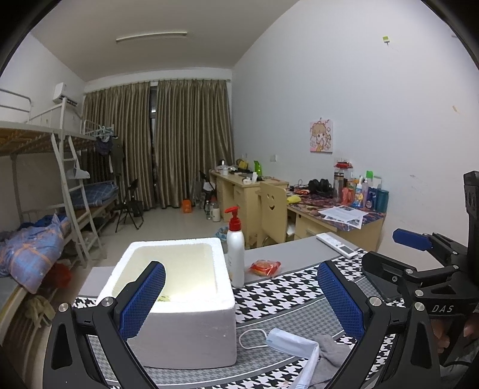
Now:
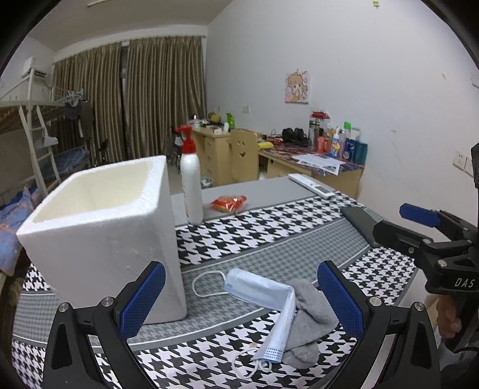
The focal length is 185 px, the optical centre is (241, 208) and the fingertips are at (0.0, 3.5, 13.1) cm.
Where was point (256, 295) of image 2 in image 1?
[290, 348]
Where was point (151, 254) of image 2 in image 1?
[226, 329]
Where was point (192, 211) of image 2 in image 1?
[236, 277]
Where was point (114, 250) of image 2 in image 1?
[201, 328]
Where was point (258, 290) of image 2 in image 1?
[291, 344]
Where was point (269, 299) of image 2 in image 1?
[299, 351]
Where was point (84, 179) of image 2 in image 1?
[146, 252]
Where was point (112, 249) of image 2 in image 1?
[199, 327]
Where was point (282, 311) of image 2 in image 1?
[309, 359]
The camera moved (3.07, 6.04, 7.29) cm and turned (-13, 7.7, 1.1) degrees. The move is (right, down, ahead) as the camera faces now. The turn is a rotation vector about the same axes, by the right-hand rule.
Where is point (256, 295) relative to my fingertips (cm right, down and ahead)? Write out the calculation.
Match in image 1: (290, 348)
Lens distortion: too large to triangulate
Depth ≈ 21.4 cm
Right of the camera ≈ 1.9 cm
Down from the camera ≈ 10.9 cm
From the fingertips = (right, down, depth) - fingertips = (1.9, 10.9, 21.4) - (0.0, 3.5, 13.1) = (1.9, 7.4, 8.3) cm
If I closed now, would that point be between the fingertips? no
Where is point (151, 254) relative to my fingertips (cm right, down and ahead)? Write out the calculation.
Match in image 1: (226, 329)
Lens distortion: too large to triangulate
Depth ≈ 13.1 cm
Right of the camera ≈ -7.1 cm
Down from the camera ≈ 3.7 cm
From the fingertips = (right, down, depth) - fingertips = (-7.1, 3.7, 13.1) - (0.0, 3.5, 13.1) = (-7.1, 0.2, 0.0) cm
If I closed now, would that point be between the fingertips? no
